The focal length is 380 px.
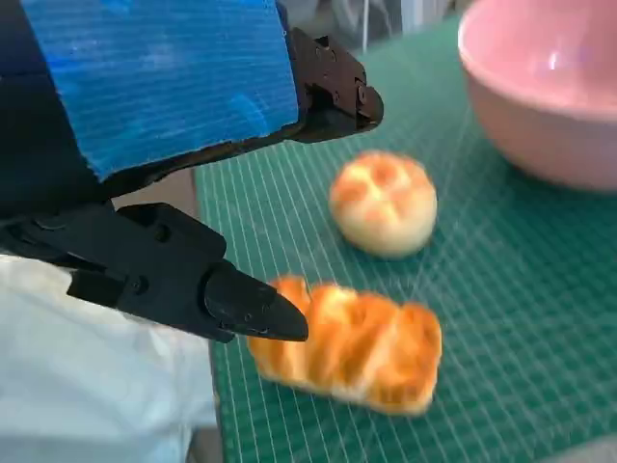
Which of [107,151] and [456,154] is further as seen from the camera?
[456,154]

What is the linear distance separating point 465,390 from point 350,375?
7.3 cm

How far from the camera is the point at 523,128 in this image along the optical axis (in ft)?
0.750

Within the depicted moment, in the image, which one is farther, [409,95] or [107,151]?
[409,95]

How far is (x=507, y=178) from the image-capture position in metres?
0.287

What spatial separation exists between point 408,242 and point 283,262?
9.4 cm

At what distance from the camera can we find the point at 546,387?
19.9cm

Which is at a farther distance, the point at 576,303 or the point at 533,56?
the point at 533,56

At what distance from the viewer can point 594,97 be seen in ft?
1.013

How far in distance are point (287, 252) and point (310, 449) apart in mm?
138

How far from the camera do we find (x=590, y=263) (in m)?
0.232

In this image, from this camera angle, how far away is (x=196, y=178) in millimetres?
382

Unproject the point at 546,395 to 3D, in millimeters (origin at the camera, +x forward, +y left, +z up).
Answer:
(196, -125, -85)

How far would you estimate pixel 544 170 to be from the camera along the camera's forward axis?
249 millimetres

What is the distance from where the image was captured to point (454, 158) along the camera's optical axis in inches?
12.31

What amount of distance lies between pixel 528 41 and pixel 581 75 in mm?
56

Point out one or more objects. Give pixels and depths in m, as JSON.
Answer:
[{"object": "loaf", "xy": [352, 342], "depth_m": 0.186}, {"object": "bun", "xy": [383, 203], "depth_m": 0.250}]

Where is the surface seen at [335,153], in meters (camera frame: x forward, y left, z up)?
(0.353, -0.026, 0.075)
